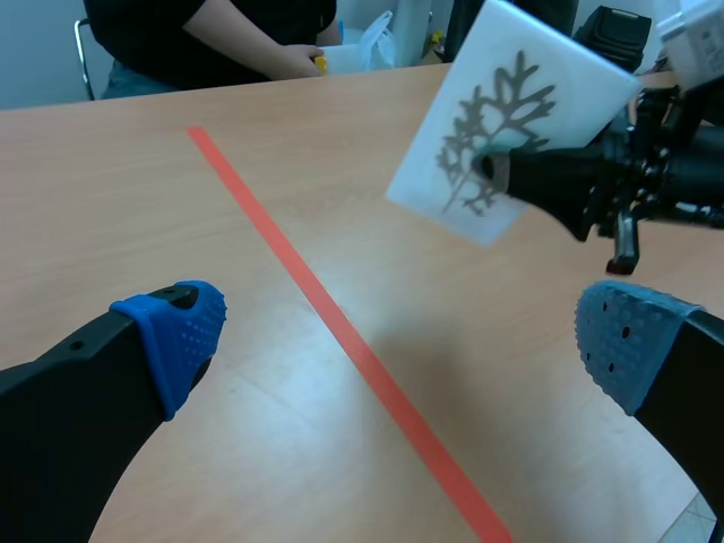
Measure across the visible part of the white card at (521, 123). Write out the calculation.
Physical size ≈ 13.4 cm
Edge pixels: (464, 235), (567, 37)
Size in the image = sqrt((567 - 464)^2 + (235 - 37)^2) = 223 px
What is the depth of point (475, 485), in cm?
30.3
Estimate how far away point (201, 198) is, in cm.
45.0
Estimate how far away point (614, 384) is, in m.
0.096
